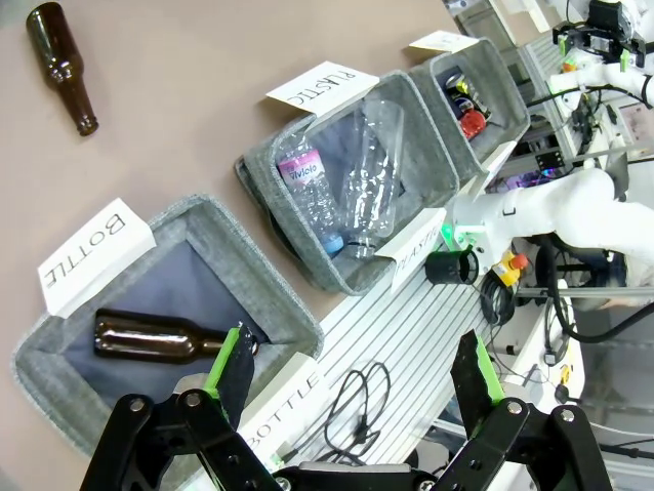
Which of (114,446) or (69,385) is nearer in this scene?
(114,446)

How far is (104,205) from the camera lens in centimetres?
39.1

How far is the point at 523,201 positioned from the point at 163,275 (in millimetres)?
729

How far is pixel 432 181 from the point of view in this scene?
618 millimetres

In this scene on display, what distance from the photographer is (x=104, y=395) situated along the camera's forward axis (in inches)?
14.68

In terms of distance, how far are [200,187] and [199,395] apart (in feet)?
1.342

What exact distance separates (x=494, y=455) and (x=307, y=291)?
0.486 metres

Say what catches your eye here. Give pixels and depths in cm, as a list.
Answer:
- red can (471, 122): 72.4 cm
- CAN basket (506, 96): 76.5 cm

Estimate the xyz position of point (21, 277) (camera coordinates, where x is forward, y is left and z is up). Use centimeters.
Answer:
(32.4, 35.4, -3.1)

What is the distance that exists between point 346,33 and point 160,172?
0.460 m

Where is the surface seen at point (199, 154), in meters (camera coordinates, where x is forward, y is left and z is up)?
(0.468, 0.171, 0.123)

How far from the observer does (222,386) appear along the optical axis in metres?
0.108

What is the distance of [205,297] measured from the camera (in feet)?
1.515

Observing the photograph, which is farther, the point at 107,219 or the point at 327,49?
the point at 327,49

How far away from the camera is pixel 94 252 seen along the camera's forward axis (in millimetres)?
313

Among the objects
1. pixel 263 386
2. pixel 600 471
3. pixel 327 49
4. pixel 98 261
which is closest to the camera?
pixel 600 471

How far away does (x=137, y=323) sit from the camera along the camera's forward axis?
388mm

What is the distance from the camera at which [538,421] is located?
8.7cm
